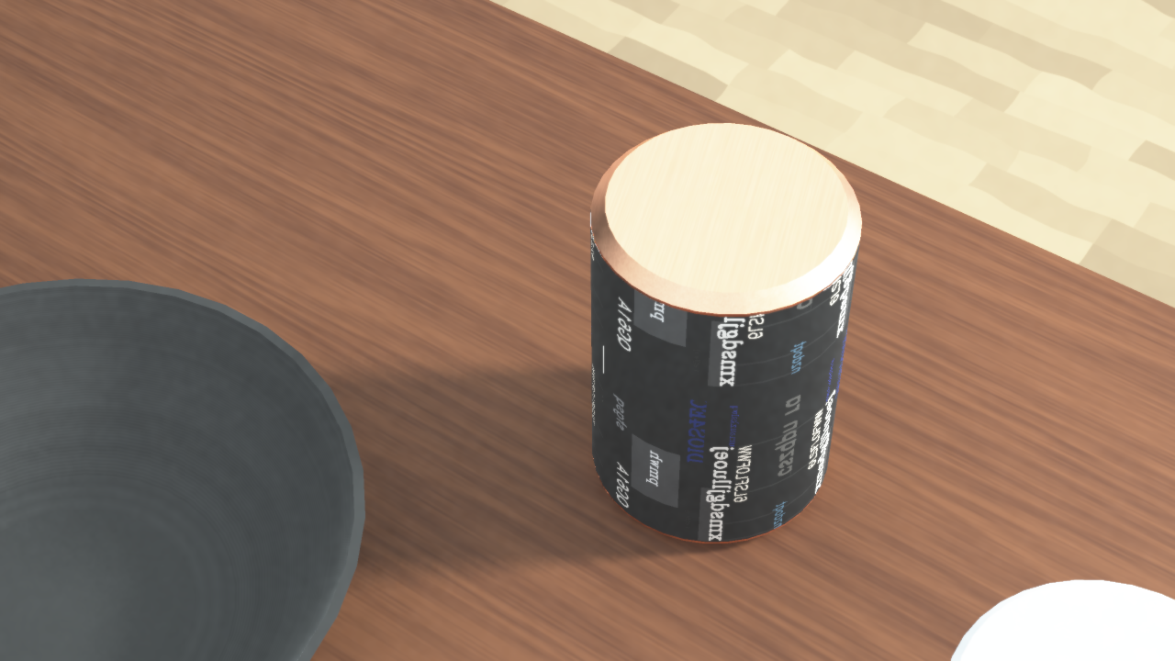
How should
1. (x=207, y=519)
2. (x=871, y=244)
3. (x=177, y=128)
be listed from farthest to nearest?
(x=177, y=128)
(x=871, y=244)
(x=207, y=519)

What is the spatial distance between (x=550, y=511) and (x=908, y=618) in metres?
0.11

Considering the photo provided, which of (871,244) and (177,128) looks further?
(177,128)

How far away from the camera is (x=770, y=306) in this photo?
0.48 meters

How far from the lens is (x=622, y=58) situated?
1872mm

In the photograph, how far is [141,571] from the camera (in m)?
0.55

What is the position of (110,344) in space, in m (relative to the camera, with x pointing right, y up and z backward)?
(-0.148, -0.004, -0.575)

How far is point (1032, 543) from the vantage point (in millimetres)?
562

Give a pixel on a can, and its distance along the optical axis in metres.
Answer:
(719, 328), 0.486 metres

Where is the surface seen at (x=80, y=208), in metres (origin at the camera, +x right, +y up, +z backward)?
(-0.181, 0.043, -0.662)

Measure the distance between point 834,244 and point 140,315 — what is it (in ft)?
0.72

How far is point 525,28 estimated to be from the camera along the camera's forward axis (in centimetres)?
72.8

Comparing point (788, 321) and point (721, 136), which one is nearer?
point (788, 321)

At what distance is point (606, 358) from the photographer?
0.52 meters

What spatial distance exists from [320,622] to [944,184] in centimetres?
133.8

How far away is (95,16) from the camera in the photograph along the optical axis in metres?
0.73

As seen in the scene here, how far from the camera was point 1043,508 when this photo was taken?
57.0 cm

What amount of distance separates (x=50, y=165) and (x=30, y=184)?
0.01m
